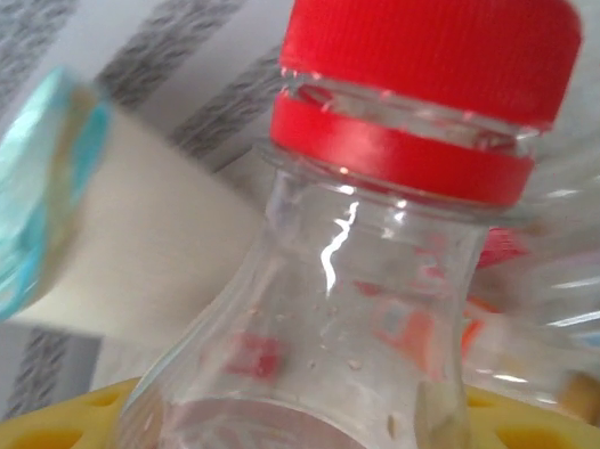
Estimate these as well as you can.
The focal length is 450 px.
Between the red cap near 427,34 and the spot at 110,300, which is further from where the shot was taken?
That would be the spot at 110,300.
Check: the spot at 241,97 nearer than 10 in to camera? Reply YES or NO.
NO.
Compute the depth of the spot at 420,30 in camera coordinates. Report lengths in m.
Close to 0.063 m.
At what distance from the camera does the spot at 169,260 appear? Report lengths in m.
Depth: 0.453 m.
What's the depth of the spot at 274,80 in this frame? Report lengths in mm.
Its depth is about 621 mm.
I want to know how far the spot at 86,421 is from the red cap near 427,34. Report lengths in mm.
roughly 78 mm
